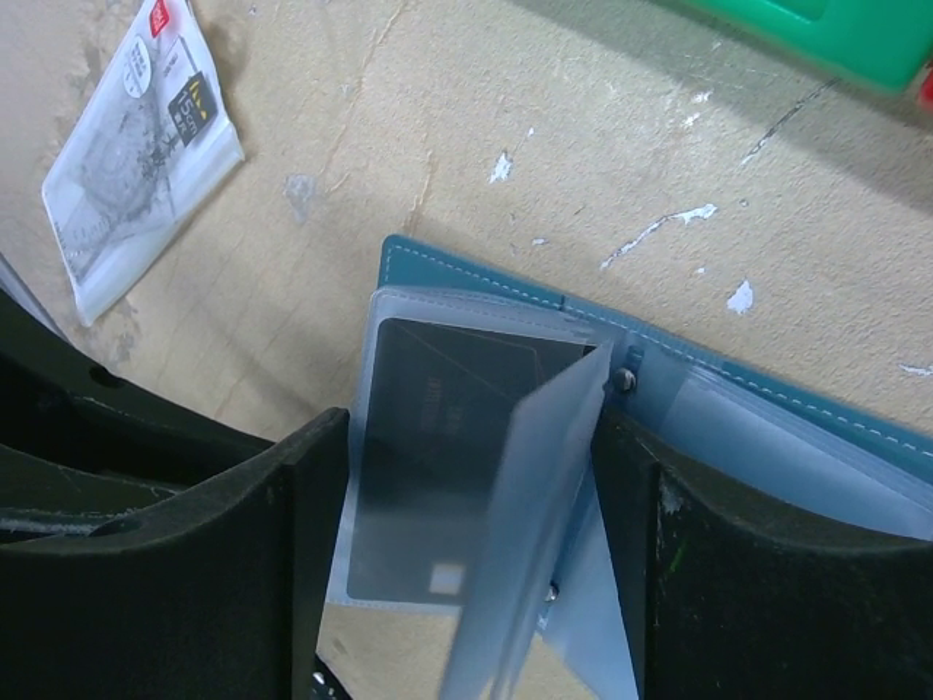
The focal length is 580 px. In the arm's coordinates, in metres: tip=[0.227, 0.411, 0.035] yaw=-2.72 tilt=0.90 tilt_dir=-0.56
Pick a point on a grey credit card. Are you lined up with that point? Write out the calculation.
Grey credit card: at (448, 382)
Going straight down, the gripper lands at: (471, 418)
Gap right in the picture ≈ 0.004 m
Gap up in the picture ≈ 0.014 m
Picture right, in the arm's axes = (cos(yaw), sin(yaw)) = (cos(-2.72), sin(-2.72)) = (-0.912, -0.409)
Picture up, in the arm's axes = (-sin(yaw), cos(yaw)) = (0.409, -0.912)
Move = gap right × picture right + gap up × picture up = 0.004 × (-0.912, -0.409) + 0.014 × (0.409, -0.912) = (0.002, -0.014) m
New position = tip + move = (0.227, 0.411) + (0.002, -0.014) = (0.229, 0.397) m
Length of the move = √(0.002² + (-0.014)²) = 0.014 m
Lined up (within 0.02 m)? 0.014 < 0.02, so yes
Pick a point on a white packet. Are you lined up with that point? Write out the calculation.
White packet: at (153, 142)
Going straight down, the gripper lands at: (471, 418)
Gap right in the picture ≈ -0.174 m
Gap up in the picture ≈ 0.090 m
Picture right, in the arm's axes = (cos(yaw), sin(yaw)) = (cos(-2.72), sin(-2.72)) = (-0.912, -0.409)
Picture up, in the arm's axes = (-sin(yaw), cos(yaw)) = (0.409, -0.912)
Move = gap right × picture right + gap up × picture up = -0.174 × (-0.912, -0.409) + 0.090 × (0.409, -0.912) = (0.195, -0.011) m
New position = tip + move = (0.227, 0.411) + (0.195, -0.011) = (0.422, 0.400) m
Length of the move = √(0.195² + (-0.011)²) = 0.195 m
Lined up (within 0.02 m)? 0.195 ≥ 0.02, so no
